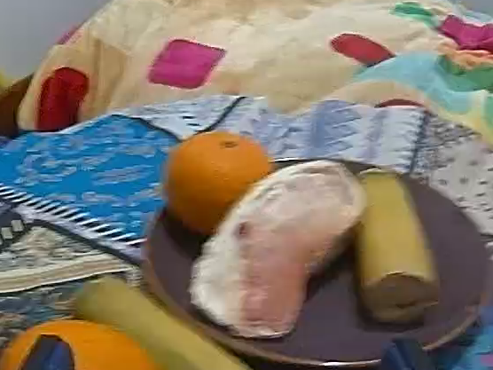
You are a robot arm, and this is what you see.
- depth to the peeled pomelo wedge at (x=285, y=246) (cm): 27
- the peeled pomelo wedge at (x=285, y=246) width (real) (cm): 6
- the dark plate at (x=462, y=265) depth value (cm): 28
